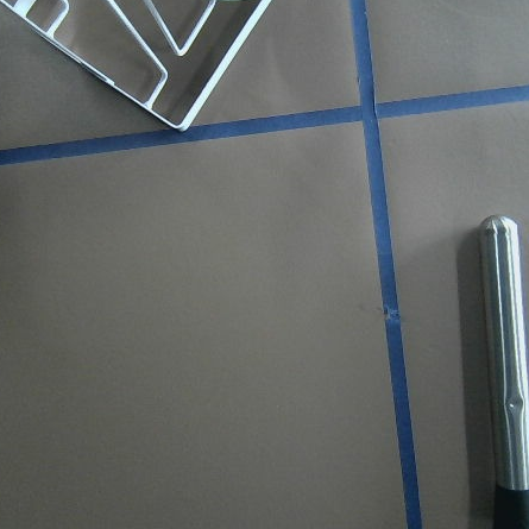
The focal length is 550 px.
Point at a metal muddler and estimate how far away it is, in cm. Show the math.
Pixel: (517, 499)
Edges: (490, 373), (528, 372)
Span in pixels = √((528 - 490)² + (373 - 372)²) = 38 px
Real span ≈ 2.3 cm
Depth = focal length × real span / span in pixels = 550 × 2.3 / 38 = 33.3 cm
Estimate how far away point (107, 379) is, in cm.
37.1
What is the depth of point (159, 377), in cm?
37.0
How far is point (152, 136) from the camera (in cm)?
36.3
